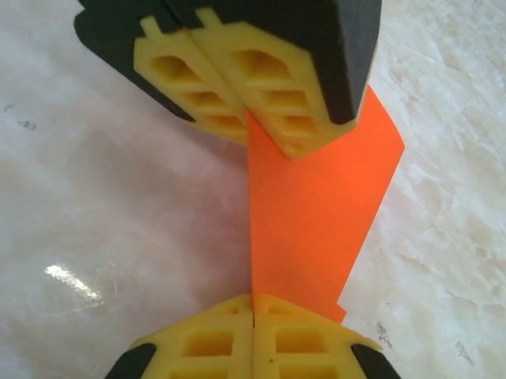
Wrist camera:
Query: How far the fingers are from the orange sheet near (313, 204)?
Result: around 58 millimeters
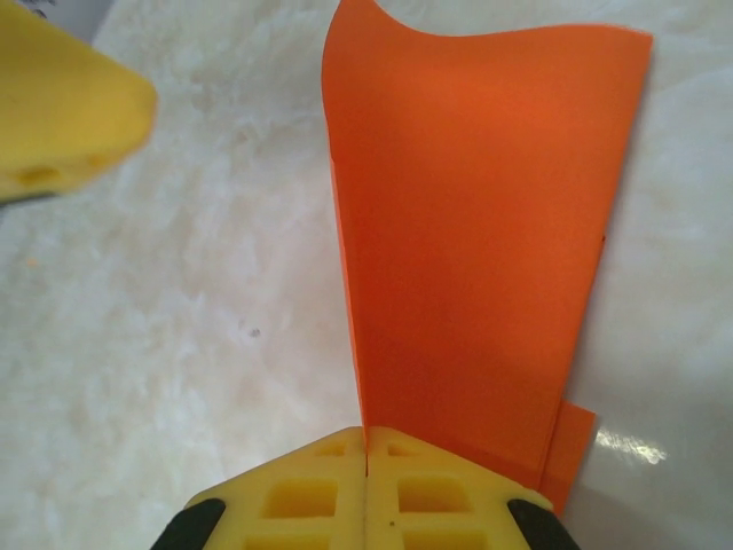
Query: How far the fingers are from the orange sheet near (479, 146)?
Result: around 94 millimeters
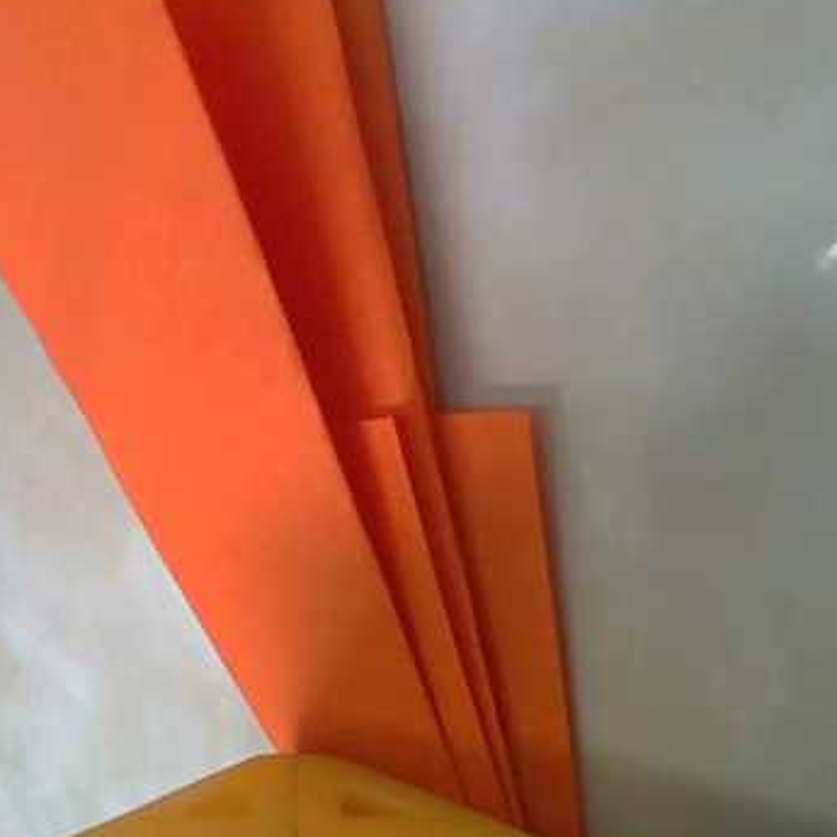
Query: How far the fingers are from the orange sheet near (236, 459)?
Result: around 36 millimeters
